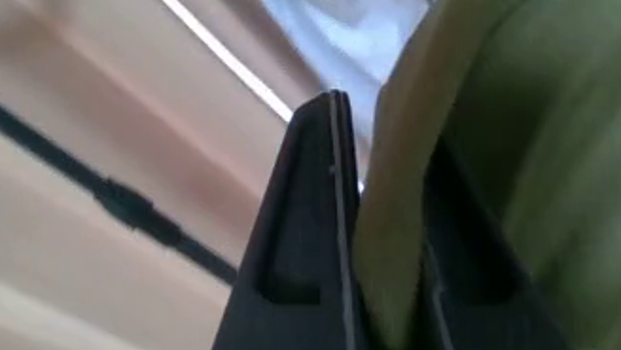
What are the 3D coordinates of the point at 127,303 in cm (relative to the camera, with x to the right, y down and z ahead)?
(-25.5, 17.7, 86.8)

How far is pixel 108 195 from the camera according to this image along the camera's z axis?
0.566 metres

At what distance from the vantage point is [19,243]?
72.8 cm

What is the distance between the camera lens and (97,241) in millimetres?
792

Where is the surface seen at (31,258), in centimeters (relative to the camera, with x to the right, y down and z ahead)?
(-33.9, 10.0, 75.3)

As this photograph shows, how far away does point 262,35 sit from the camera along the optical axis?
0.728 m

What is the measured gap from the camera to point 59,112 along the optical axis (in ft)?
2.136

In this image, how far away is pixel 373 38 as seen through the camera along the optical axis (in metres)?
0.672

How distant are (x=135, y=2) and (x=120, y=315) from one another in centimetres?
45.3

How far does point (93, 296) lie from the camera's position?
831 millimetres

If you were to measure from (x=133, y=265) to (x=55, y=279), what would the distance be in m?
0.100

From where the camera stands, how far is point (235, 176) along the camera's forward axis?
0.856m

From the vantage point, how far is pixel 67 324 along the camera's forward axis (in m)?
0.823

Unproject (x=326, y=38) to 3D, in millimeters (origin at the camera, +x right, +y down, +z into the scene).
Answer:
(18, -161, 717)

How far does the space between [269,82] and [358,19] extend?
163 mm
